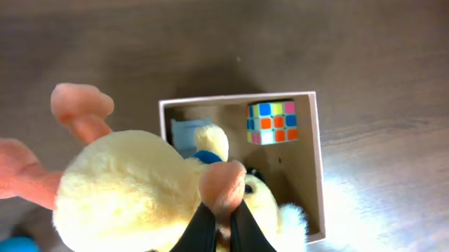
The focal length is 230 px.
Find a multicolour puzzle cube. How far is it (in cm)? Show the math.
Position in the image: (271, 127)
Edges: (247, 124), (296, 121)
Apparent size = √((296 - 247)² + (124 - 121)²) = 49 px
True size ≈ 7.1 cm
Distance from the camera = focal length · true size / apparent size = 230 · 7.1 / 49 = 33.3 cm
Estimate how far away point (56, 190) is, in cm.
9.7
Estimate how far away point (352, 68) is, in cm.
41.6
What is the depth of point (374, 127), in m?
0.424
